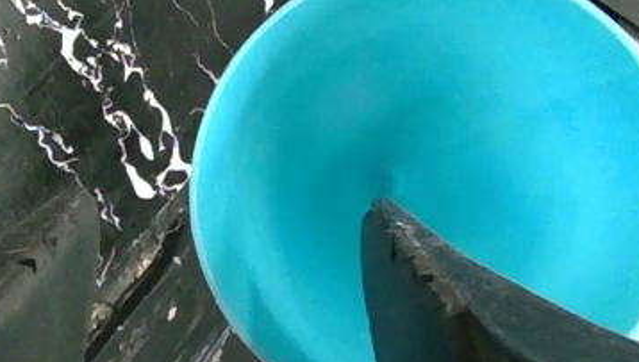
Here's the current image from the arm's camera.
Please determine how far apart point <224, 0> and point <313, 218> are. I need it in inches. 11
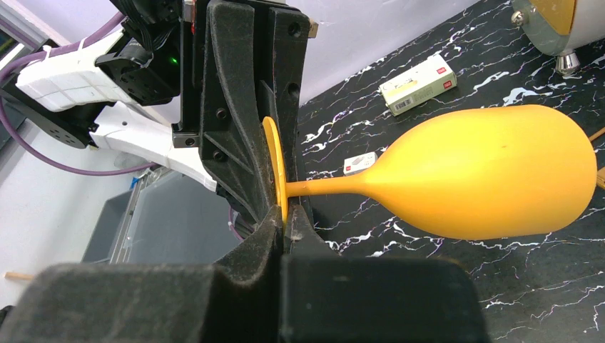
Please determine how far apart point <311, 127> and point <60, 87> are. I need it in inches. 17
